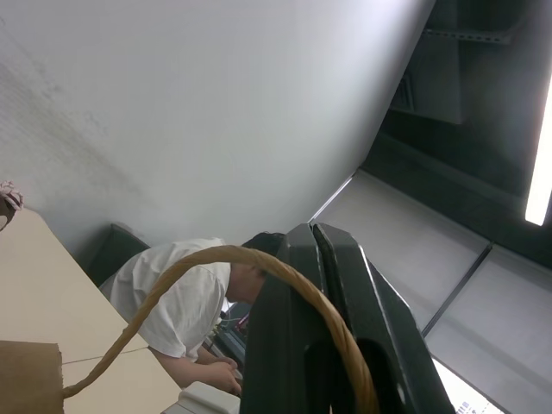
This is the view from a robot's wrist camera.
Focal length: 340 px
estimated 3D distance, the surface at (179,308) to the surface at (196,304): 4.1 centimetres
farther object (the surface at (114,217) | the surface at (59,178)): The surface at (114,217)
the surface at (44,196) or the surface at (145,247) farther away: The surface at (145,247)
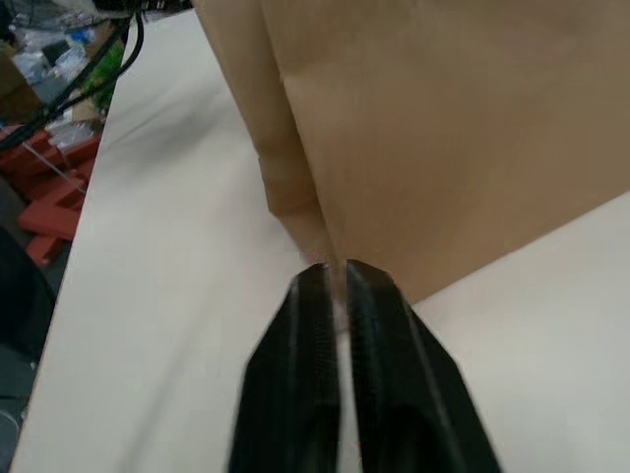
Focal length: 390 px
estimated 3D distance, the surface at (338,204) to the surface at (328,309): 4.0 centimetres
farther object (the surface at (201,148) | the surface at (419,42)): The surface at (201,148)
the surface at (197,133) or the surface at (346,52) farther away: The surface at (197,133)
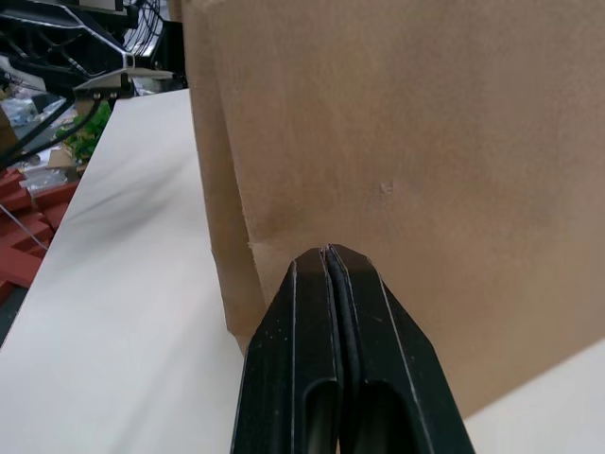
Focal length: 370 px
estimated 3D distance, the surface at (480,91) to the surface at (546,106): 2.2 centimetres
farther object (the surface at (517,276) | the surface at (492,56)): The surface at (517,276)
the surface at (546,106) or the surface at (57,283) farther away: The surface at (57,283)
